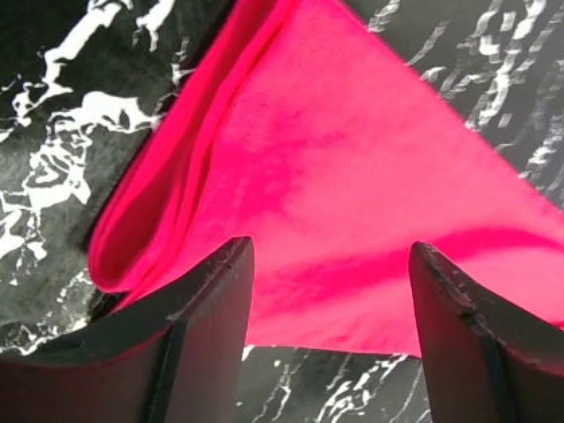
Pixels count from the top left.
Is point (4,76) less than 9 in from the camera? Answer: yes
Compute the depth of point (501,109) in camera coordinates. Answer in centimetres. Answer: The camera is 33.2 cm from point (501,109).
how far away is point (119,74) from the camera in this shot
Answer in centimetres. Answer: It's 18.8 cm away.
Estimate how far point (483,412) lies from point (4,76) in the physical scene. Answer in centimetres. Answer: It's about 16.5 cm.
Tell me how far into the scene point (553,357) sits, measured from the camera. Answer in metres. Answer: Maybe 0.064 m.
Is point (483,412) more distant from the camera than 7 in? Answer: no
